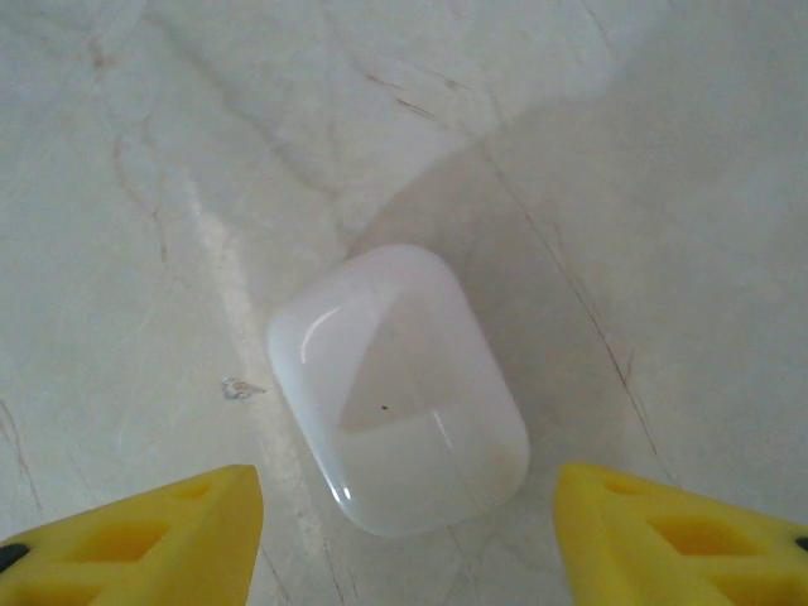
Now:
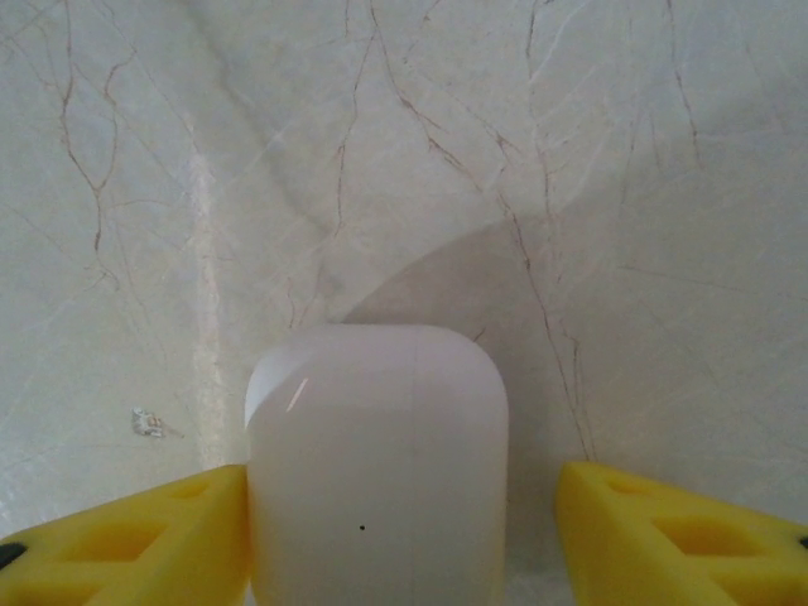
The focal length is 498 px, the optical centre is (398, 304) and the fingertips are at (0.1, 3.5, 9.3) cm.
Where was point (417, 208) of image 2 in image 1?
[400, 156]
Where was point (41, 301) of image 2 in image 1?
[132, 313]
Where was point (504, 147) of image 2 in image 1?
[455, 88]
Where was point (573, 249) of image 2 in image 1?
[532, 151]
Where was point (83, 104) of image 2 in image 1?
[130, 152]
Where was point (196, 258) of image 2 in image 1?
[242, 245]
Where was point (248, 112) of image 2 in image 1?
[253, 121]
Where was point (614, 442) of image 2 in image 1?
[611, 299]
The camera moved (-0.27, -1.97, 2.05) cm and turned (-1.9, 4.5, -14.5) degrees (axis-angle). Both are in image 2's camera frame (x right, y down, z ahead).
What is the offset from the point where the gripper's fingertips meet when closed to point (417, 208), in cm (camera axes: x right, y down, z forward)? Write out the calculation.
Same point in image 1: (400, 156)
Lens distortion: small
Without the rotation = (400, 156) rotated by (1.9, -4.5, 14.5) degrees = (401, 138)
Parallax in y = 138 − 208 = -70 px
Pixels from centre = 138 − 304 = -166 px
Depth = (focal length × move down − pixels from centre × move ahead) ÷ parallax = (498 × (-1.97) − (-166) × 2.05) ÷ (-70) = (-981.06 − (-340.3)) ÷ (-70) = -640.76 ÷ (-70) = 9.2 cm
Right of the camera = (x − centre x) × depth ÷ focal length = (417 − 398) × 9.2 ÷ 498 = 0.4 cm
Down from the camera = (y − centre y) × depth ÷ focal length = (208 − 304) × 9.2 ÷ 498 = -1.8 cm
From the fingertips = (right, down, depth) − fingertips = (0.4, -1.8, 9.2) − (0.1, 3.5, 9.3) = (0.3, -5.3, -0.1) cm
Between the fingers? no
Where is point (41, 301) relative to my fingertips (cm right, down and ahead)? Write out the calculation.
Same point in image 1: (132, 313)
Lens distortion: small
Without the rotation = (132, 313) rotated by (1.9, -4.5, 14.5) degrees = (88, 221)
Parallax in y = 221 − 301 = -80 px
Pixels from centre = 221 − 304 = -83 px
Depth = (focal length × move down − pixels from centre × move ahead) ÷ parallax = (498 × (-1.97) − (-83) × 2.05) ÷ (-80) = (-981.06 − (-170.15)) ÷ (-80) = -810.91 ÷ (-80) = 10.1 cm
Right of the camera = (x − centre x) × depth ÷ focal length = (41 − 398) × 10.1 ÷ 498 = -7.2 cm
Down from the camera = (y − centre y) × depth ÷ focal length = (301 − 304) × 10.1 ÷ 498 = -0.1 cm
From the fingertips = (right, down, depth) − fingertips = (-7.2, -0.1, 10.1) − (0.1, 3.5, 9.3) = (-7.3, -3.6, 0.8) cm
Between the fingers? no
